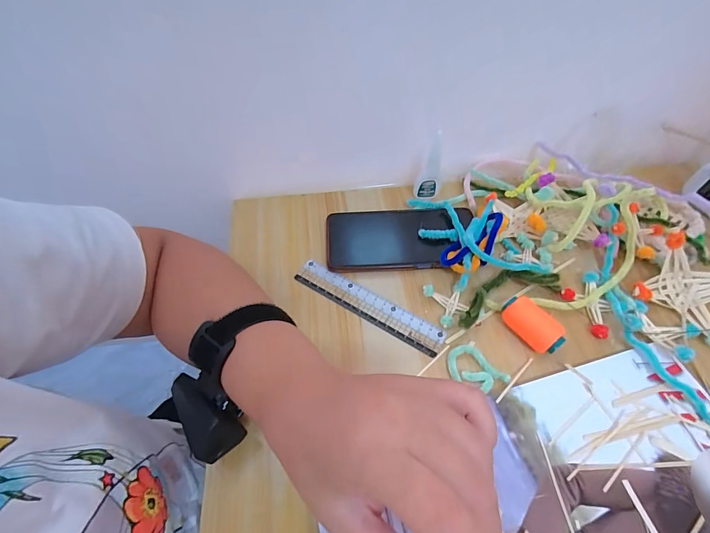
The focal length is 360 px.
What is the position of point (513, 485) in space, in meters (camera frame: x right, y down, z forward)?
(0.115, 0.158, 0.257)

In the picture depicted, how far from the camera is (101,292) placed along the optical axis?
0.239 m

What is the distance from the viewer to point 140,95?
0.414 meters

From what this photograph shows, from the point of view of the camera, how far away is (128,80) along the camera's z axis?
15.42 inches

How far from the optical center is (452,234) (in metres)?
0.380

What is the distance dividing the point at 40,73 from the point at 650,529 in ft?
2.276

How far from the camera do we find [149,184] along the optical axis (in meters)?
0.558

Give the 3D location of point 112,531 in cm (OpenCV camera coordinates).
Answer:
(-12.8, 13.9, 18.7)

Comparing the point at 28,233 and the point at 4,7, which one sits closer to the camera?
the point at 28,233

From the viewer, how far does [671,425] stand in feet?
0.915

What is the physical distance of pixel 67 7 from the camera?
319 millimetres

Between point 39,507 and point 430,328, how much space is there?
0.922 ft

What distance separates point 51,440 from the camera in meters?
0.192

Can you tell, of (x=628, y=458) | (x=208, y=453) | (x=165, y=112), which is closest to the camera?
(x=208, y=453)

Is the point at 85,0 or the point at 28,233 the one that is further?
the point at 85,0

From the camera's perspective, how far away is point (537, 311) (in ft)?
1.020

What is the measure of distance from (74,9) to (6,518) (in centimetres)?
39.0

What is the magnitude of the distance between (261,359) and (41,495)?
0.386 ft

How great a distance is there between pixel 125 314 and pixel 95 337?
23mm

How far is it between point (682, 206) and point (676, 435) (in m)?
0.246

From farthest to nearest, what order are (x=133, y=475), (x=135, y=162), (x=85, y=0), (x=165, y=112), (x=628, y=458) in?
(x=135, y=162)
(x=165, y=112)
(x=85, y=0)
(x=628, y=458)
(x=133, y=475)

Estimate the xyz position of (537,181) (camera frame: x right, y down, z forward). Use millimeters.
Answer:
(210, -97, 411)

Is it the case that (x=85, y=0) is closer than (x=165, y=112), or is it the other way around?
(x=85, y=0)
